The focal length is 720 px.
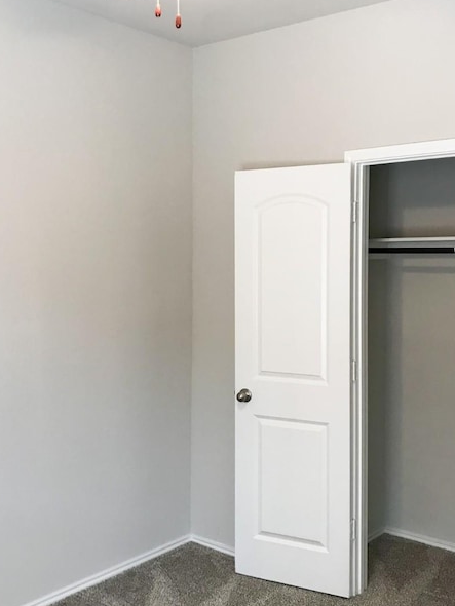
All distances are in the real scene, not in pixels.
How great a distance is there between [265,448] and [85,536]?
39.4 inches

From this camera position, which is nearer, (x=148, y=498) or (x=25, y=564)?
(x=25, y=564)

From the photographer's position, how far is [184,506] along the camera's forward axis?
421cm

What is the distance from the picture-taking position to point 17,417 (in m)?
3.28

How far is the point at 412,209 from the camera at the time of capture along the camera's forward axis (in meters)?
4.25

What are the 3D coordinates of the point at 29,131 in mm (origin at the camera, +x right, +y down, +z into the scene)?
(-901, -778, 3276)

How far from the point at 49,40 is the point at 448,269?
2448 millimetres

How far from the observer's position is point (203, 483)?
13.7ft

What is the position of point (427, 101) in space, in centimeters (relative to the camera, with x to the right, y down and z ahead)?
(90, -91, 321)

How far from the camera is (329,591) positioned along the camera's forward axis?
3.53m

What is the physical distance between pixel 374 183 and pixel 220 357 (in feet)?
4.59

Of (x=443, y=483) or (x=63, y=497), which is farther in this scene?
(x=443, y=483)

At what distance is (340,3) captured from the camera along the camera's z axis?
3.34 metres

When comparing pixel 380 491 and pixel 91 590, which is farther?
pixel 380 491

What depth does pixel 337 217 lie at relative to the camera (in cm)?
341

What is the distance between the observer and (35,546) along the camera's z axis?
3390 mm

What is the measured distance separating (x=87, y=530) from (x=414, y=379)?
2.03 metres

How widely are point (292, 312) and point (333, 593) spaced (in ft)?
4.50

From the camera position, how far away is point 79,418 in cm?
356

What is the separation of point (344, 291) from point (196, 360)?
1.12 m

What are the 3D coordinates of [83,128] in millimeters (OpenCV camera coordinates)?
(-701, -850, 3514)
